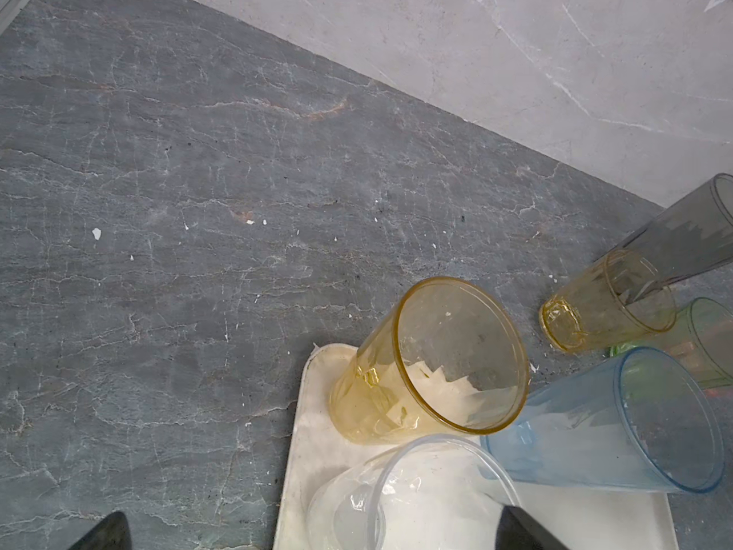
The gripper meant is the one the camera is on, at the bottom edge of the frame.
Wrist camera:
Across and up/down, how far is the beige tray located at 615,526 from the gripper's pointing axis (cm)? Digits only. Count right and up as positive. [28, -24]
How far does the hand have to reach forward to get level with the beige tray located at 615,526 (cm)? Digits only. 18
